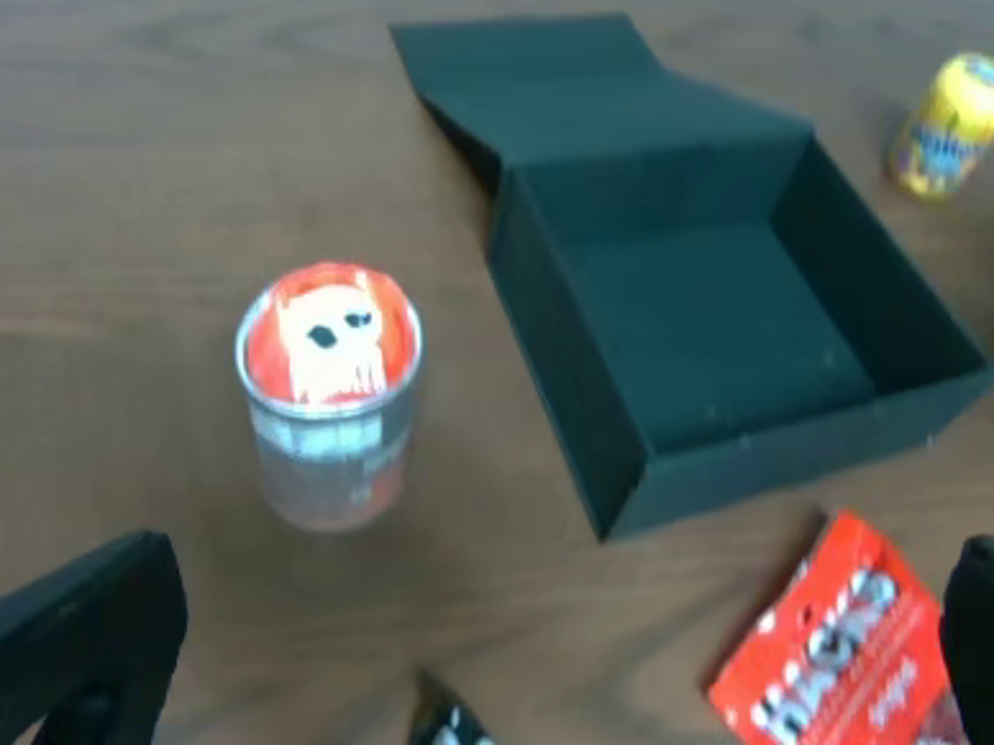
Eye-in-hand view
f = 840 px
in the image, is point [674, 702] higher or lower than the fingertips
Lower
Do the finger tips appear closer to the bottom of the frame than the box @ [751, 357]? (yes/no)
Yes
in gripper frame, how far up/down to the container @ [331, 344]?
9.0 centimeters down
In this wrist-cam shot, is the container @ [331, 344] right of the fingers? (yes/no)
No
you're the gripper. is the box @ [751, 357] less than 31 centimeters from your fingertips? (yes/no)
No
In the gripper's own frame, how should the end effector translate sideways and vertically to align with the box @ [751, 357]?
11.2 centimeters right, then 17.6 centimeters down
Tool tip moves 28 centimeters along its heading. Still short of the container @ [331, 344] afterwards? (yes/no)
No
